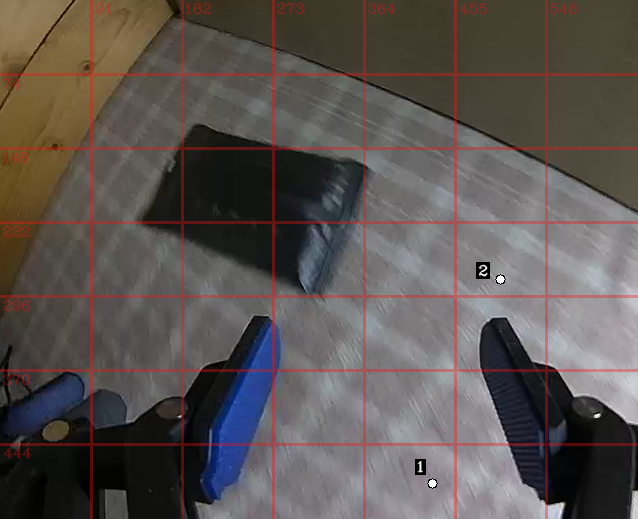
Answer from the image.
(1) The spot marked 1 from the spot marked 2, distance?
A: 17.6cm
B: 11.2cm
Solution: B
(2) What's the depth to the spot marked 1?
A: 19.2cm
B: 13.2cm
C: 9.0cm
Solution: A
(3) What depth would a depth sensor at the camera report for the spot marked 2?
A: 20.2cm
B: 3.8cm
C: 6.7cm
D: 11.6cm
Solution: A
